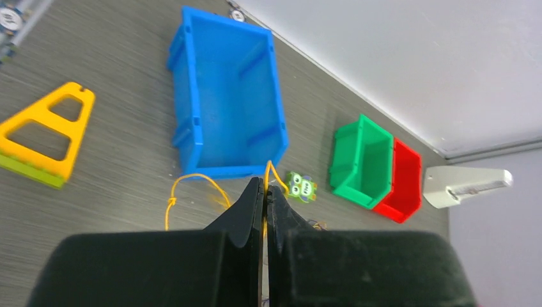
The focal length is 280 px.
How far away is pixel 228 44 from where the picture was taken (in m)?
0.472

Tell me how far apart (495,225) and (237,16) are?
3.036 ft

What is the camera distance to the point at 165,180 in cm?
42.8

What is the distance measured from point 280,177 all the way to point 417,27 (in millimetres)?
420

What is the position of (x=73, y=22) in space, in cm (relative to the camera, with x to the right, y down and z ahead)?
(-29.4, -19.7, 40.7)

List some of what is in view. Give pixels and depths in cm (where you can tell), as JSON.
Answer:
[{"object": "blue bin", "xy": [224, 96], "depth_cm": 51.5}, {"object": "yellow cable", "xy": [195, 175]}]

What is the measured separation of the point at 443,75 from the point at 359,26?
25.3 cm

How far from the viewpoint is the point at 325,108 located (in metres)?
0.670

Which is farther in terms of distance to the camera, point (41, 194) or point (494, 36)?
point (494, 36)

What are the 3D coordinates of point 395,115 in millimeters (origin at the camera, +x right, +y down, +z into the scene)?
(378, -117, 833)

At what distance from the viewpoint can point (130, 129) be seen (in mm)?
416

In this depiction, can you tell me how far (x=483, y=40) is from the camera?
0.564m

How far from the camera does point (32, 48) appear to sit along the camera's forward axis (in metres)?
0.372

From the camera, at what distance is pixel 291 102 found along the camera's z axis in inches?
24.09

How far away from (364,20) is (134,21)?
0.446 metres

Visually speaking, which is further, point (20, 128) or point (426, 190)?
point (426, 190)

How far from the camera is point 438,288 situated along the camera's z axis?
0.030 meters

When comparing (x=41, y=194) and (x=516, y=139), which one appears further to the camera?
(x=516, y=139)
